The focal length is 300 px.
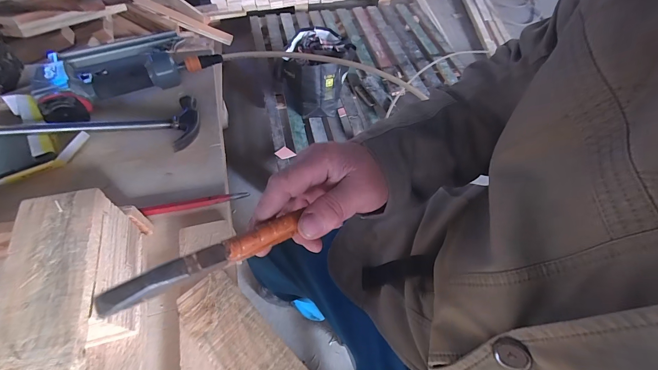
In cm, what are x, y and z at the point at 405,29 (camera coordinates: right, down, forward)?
(39.8, -81.7, 159.4)

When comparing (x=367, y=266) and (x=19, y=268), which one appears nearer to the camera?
(x=19, y=268)

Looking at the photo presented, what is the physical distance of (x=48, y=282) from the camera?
24.5 centimetres

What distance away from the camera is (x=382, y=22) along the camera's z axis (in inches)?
63.39

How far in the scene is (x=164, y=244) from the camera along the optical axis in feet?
1.271

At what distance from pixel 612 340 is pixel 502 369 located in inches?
2.71

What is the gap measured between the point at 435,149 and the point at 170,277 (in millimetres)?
239

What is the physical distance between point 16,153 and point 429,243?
0.564m

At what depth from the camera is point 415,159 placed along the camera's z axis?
28.1cm

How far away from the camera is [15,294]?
23.9 centimetres

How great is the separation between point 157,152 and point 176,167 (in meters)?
0.043

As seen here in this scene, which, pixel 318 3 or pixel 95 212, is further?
pixel 318 3

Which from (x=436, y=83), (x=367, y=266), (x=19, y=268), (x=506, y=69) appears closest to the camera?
(x=19, y=268)

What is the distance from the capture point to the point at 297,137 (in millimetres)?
1144

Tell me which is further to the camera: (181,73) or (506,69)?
(181,73)

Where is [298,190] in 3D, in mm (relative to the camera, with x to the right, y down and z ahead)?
(-25, 4, 245)

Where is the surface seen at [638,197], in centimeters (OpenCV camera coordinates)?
(16.0, 0.7, 15.7)

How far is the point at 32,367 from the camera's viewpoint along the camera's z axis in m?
0.216

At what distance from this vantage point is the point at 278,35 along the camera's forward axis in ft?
4.939

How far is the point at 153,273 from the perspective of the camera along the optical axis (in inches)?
7.16

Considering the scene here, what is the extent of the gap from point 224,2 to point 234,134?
734 millimetres

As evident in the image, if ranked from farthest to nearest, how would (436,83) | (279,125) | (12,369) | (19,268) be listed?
(436,83) → (279,125) → (19,268) → (12,369)

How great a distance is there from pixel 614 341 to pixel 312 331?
0.879 metres
